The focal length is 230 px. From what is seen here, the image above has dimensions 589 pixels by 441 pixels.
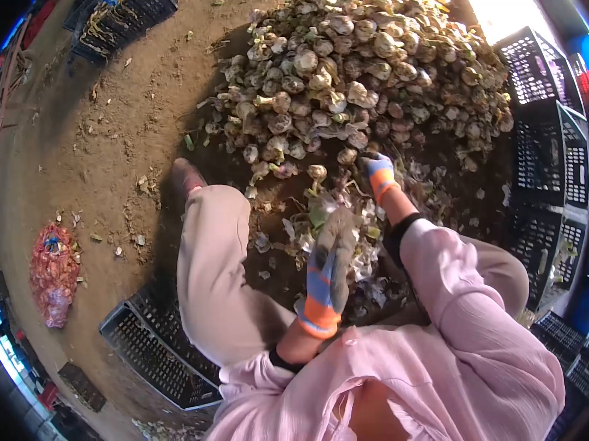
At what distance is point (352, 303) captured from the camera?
67.7 cm

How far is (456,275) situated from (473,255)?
0.045 meters

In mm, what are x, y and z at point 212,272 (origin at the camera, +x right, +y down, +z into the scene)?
(-122, 77, 315)

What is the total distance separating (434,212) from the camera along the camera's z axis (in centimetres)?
59.1

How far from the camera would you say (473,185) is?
0.568 m

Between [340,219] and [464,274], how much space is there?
0.643 feet

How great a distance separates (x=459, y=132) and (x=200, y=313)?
776 millimetres

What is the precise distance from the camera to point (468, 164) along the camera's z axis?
53.5cm

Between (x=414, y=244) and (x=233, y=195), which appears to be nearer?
(x=414, y=244)

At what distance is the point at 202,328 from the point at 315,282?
16.4 cm

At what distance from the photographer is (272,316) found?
1.099 feet

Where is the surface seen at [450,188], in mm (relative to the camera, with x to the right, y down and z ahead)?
(497, -102, 593)

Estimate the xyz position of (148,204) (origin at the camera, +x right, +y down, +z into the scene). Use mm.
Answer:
(-484, -53, 634)

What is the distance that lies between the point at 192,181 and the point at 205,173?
3.12 inches

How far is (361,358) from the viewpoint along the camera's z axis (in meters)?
0.187

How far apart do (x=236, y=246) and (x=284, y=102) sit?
31.3cm

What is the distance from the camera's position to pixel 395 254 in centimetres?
37.9

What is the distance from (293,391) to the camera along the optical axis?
7.95 inches

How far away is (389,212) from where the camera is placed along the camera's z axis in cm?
38.2
